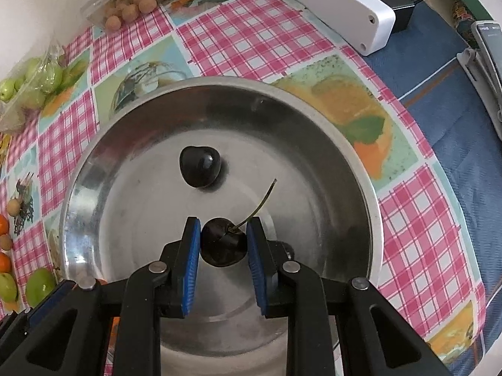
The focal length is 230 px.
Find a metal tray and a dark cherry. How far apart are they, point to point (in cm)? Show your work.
Metal tray: pixel (128, 202), depth ≈ 18.3 cm
Dark cherry: pixel (199, 161), depth ≈ 15.2 cm
Gap across the image ≈ 7.3 cm
Depth gap = 18.3 − 15.2 = 3.1 cm
Distance = √(gap across the image² + depth gap²) = √(7.3² + 3.1²) = 7.9 cm
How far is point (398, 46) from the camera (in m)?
0.15
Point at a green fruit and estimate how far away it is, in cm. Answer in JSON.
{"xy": [41, 283], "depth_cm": 16.4}
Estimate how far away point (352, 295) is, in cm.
6.1
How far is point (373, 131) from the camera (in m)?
0.14
